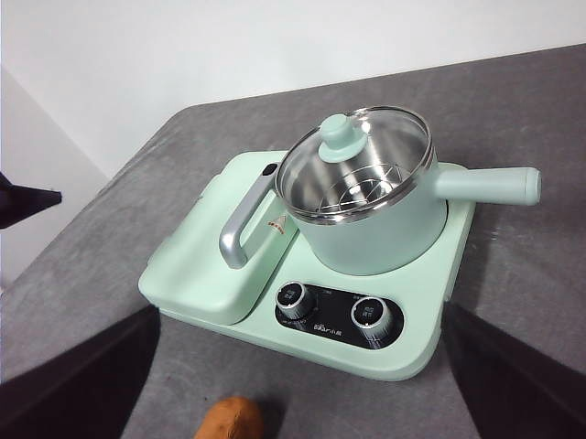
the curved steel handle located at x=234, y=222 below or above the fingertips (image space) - above
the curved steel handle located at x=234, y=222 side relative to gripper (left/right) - left
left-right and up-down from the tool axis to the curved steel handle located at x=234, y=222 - left 7.1 cm and down 9.4 cm
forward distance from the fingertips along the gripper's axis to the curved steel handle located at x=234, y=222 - 31.1 cm
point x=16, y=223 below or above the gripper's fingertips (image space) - above
